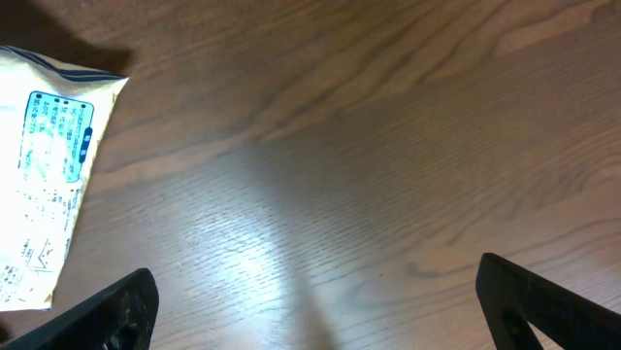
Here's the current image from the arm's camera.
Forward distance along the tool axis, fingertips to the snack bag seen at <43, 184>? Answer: Roughly 11.7 cm ahead of the tips.
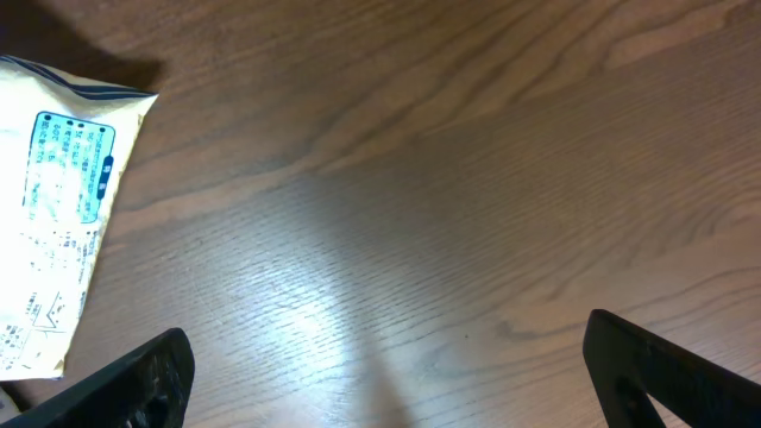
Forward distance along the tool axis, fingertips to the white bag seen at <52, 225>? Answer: Roughly 11.7 cm ahead of the tips.
